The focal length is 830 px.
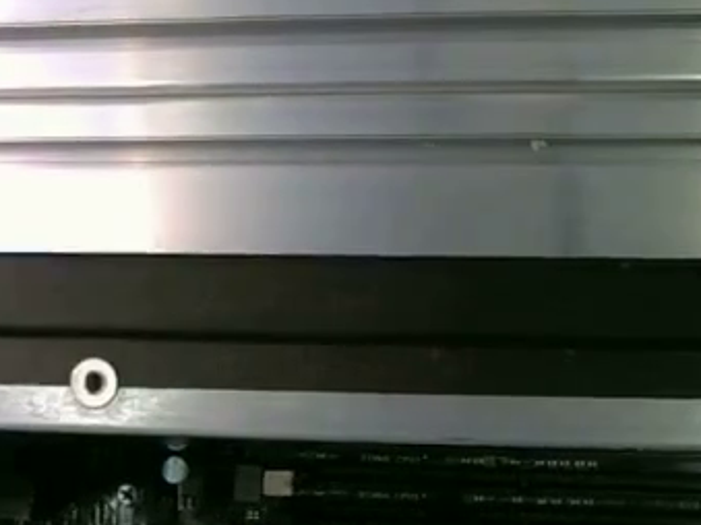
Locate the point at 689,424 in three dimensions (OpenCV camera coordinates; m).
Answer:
(0.033, 0.016, 0.079)

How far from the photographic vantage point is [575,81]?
264 millimetres

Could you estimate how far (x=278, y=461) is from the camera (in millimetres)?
220

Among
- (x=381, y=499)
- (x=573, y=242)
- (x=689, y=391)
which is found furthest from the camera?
(x=573, y=242)

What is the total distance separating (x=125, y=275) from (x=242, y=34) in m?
0.204

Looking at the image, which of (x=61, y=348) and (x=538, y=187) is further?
(x=538, y=187)

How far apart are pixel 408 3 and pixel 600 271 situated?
206 mm

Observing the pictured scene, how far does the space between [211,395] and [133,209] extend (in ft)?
0.673

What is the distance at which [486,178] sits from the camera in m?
0.268

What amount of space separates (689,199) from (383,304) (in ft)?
0.689

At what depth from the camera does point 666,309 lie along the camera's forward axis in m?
0.079

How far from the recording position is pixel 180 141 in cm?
27.7

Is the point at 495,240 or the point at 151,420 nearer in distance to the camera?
the point at 151,420

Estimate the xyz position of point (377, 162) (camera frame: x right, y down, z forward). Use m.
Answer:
(0.009, -0.033, 0.271)

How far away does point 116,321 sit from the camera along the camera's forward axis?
0.084 m

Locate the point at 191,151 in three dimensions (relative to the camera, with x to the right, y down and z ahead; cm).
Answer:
(-5.4, -3.7, 27.6)

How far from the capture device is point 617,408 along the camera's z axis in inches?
3.14

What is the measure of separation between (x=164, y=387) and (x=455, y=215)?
194 mm

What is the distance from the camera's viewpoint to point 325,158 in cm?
27.2

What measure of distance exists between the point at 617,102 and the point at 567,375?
0.204m

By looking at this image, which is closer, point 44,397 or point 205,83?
point 44,397

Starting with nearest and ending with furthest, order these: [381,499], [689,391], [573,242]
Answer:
[689,391] < [381,499] < [573,242]

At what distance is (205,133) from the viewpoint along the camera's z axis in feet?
0.905
